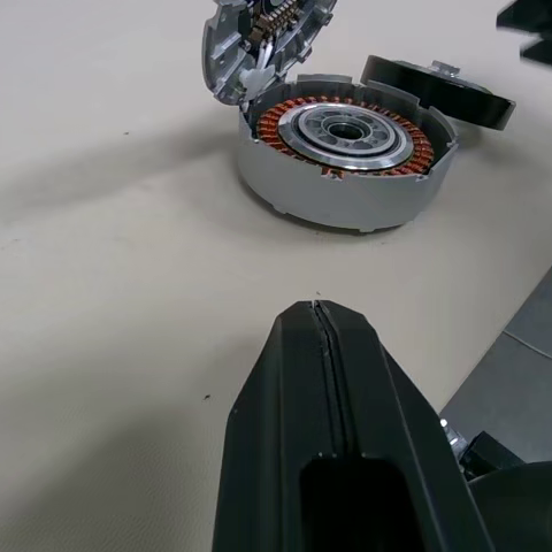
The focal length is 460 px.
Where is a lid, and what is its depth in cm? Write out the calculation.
Location: (437, 85)
Edges: (368, 59), (510, 114)
Size in pixels = √((510 − 368)² + (114 − 59)²) = 152 px
True size ≈ 8.1 cm
Depth = focal length × true size ÷ size in pixels = 460 × 8.1 ÷ 152 = 24.5 cm
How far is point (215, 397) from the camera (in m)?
0.12
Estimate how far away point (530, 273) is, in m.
0.18
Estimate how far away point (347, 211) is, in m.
0.17
